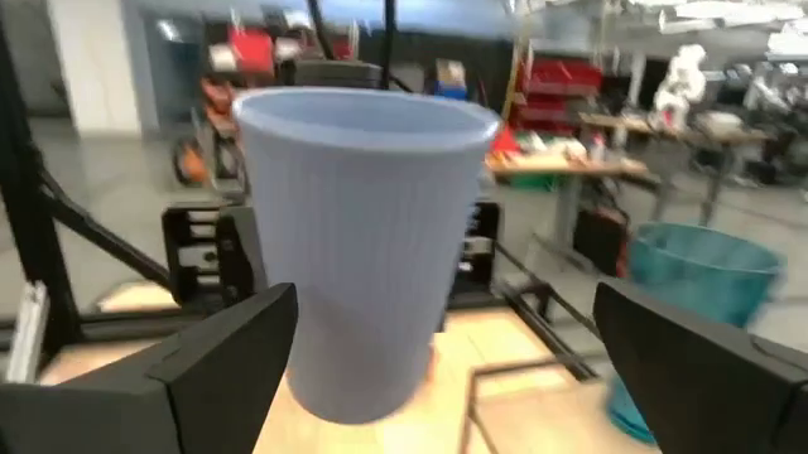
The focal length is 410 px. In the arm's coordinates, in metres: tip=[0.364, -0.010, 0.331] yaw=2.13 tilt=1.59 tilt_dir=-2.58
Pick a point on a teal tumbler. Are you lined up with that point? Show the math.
Teal tumbler: pixel (700, 269)
Going straight down, the gripper lands at: (445, 297)
Error right in the picture ≈ 0.176 m
Error up in the picture ≈ 0.135 m
Picture right, in the arm's axes = (cos(yaw), sin(yaw)) = (cos(2.13), sin(2.13)) = (-0.531, 0.848)
Picture up, in the arm's axes = (-sin(yaw), cos(yaw)) = (-0.848, -0.531)
Move = error right × picture right + error up × picture up = 0.176 × (-0.531, 0.848) + 0.135 × (-0.848, -0.531) = (-0.208, 0.078) m
Goal = tip + move = (0.364, -0.010) + (-0.208, 0.078) = (0.156, 0.068) m
Length of the move = √((-0.208)² + 0.078²) = 0.222 m
Lined up (within 0.02 m)? 0.222 ≥ 0.02, so no
